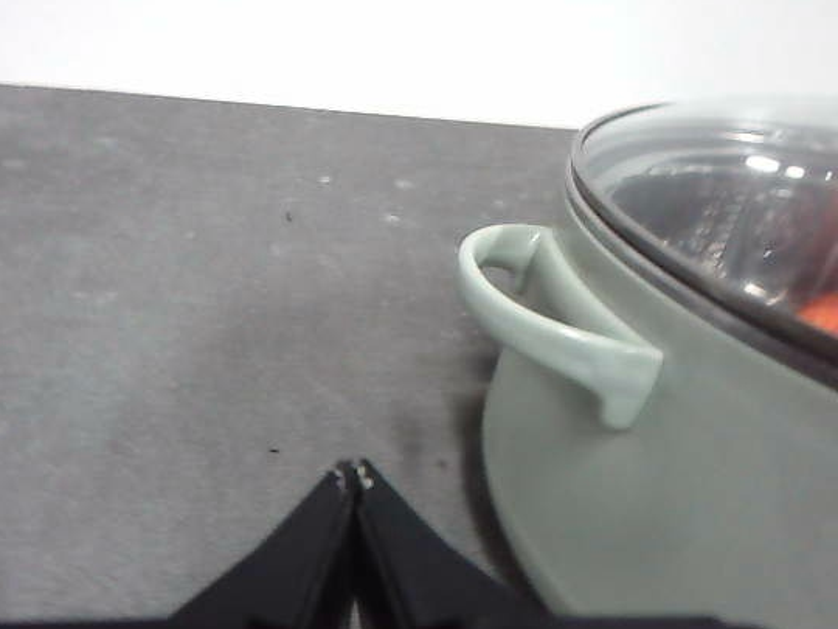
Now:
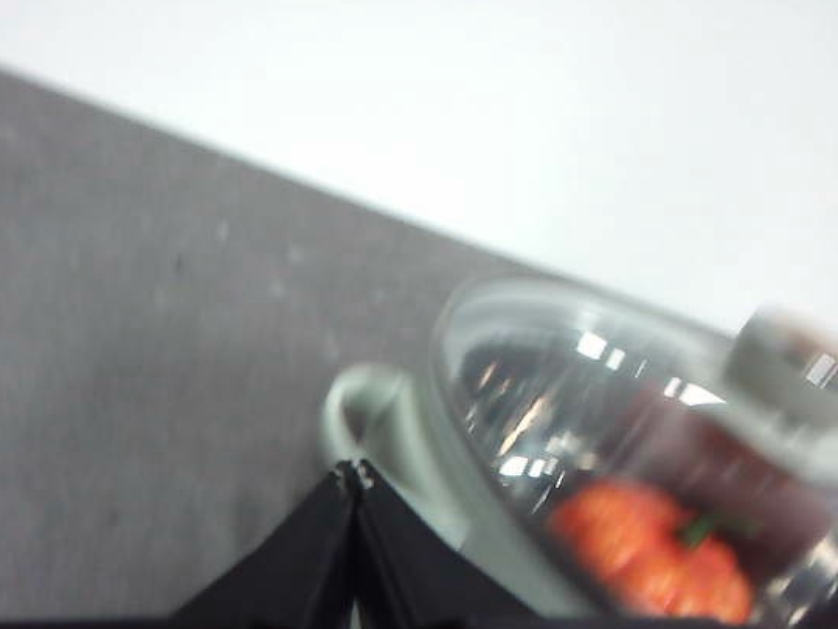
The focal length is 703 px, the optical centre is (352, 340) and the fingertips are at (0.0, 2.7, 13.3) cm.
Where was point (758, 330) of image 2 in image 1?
out of view
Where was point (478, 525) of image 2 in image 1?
[678, 345]
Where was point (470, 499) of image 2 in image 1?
[662, 318]
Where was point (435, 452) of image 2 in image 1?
[602, 281]
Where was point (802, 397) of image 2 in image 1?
out of view
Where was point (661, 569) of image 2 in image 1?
out of view
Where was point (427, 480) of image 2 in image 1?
[602, 312]
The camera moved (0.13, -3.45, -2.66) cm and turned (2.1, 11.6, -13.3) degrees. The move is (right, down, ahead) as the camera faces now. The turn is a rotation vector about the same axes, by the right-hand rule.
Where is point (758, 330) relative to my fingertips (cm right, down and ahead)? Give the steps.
Same point in image 1: out of view, so can't triangulate
Depth ≈ 24.7 cm
Right of the camera ≈ 14.1 cm
Down from the camera ≈ -0.4 cm
Offset = (right, down, depth) - fingertips = (14.1, -0.4, 24.7) - (0.0, 2.7, 13.3) = (14.1, -3.1, 11.4) cm
Between the fingers? no
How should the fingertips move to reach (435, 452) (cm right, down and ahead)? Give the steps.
Same point in image 1: (602, 281)
Lens distortion: small
Corrected for the turn = (602, 281) rotated by (-2.1, -11.6, 13.3) degrees = (455, 349)
Disparity in y = 349 - 452 = -103 px
Pixels from centre = 349 - 340 = 9 px
Depth = (focal length · move down - pixels from centre · move ahead) / disparity = (703 · (-3.45) - 9 · (-2.66)) / (-103) = (-2425.35 - (-23.94)) / (-103) = -2401.41 / (-103) = 23.3 cm
Right of the camera = (x - centre x) · depth / focal length = (435 - 352) · 23.3 / 703 = 2.8 cm
Down from the camera = (y - centre y) · depth / focal length = (452 - 340) · 23.3 / 703 = 3.7 cm
Offset = (right, down, depth) - fingertips = (2.8, 3.7, 23.3) - (0.0, 2.7, 13.3) = (2.8, 1.0, 10.0) cm
Between the fingers? no
